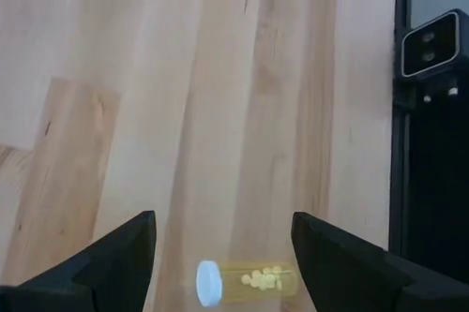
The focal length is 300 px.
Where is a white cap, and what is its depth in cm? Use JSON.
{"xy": [208, 281], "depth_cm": 18.3}
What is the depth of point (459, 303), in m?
0.045
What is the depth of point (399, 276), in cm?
6.1
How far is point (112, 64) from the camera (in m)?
0.198
